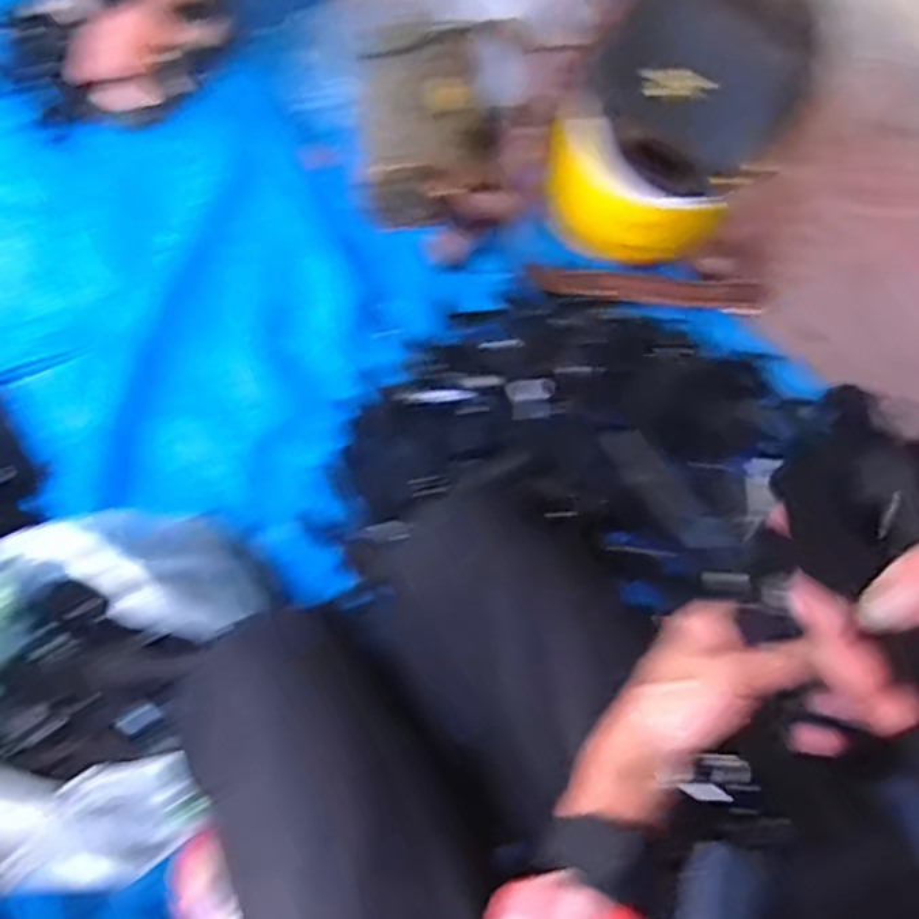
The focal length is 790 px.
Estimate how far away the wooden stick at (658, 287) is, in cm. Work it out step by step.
Edge pixels: (532, 281), (761, 299)
Actual span ≈ 26.0 cm
Span in the image = √((761 − 532)² + (299 − 281)²) = 230 px
Depth = focal length × actual span ÷ span in the image = 790 × 26.0 ÷ 230 = 89.3 cm
